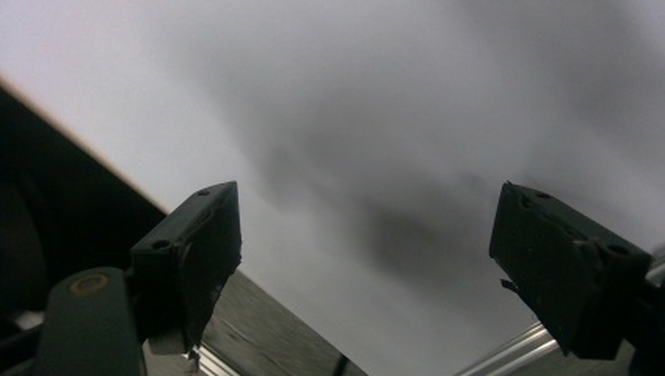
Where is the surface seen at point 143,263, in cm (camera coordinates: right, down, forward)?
(-3.5, 1.4, 6.4)

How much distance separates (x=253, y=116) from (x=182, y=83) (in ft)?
0.093

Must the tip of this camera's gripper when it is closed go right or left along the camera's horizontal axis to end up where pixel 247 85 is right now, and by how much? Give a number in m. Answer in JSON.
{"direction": "left", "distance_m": 0.039}

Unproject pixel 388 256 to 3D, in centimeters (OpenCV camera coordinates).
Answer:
(2.3, 2.8, 13.7)

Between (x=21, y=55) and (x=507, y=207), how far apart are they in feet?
0.579

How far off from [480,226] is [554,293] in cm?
5.5

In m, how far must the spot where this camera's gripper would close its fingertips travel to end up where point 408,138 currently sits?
0.030

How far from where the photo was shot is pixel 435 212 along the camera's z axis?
0.127 metres

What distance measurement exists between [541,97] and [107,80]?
5.97 inches

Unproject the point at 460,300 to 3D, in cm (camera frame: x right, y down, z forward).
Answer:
(5.3, 4.6, 14.0)

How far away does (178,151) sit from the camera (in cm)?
13.4

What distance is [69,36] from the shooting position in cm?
12.2

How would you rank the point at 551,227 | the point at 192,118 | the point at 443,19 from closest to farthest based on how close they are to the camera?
the point at 551,227
the point at 443,19
the point at 192,118

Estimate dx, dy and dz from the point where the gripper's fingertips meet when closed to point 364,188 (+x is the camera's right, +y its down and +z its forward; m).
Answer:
(0.003, -0.006, 0.015)

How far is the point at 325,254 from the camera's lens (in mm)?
142

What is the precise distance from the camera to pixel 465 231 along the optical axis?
5.06 inches

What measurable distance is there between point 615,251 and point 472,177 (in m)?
0.058

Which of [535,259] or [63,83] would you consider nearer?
[535,259]

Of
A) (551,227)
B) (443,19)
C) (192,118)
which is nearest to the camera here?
(551,227)

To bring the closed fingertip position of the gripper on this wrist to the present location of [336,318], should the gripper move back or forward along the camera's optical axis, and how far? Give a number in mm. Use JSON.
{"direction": "forward", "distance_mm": 42}

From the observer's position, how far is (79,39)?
0.122 metres

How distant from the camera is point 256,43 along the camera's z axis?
114 mm

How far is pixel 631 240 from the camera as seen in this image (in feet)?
0.395

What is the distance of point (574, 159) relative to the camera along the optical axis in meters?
0.112

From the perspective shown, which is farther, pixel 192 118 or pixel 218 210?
pixel 192 118

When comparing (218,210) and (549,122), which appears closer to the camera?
(218,210)

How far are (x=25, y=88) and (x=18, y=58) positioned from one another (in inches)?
0.43
